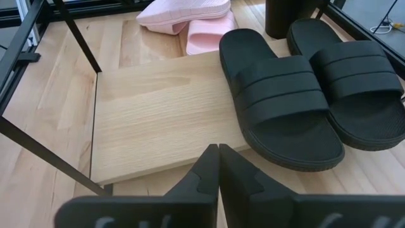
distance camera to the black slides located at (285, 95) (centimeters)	22.6
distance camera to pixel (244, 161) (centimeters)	8.4
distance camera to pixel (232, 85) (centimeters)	28.0
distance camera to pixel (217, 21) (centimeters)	40.2
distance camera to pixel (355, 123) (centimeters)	23.3
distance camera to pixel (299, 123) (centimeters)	23.8
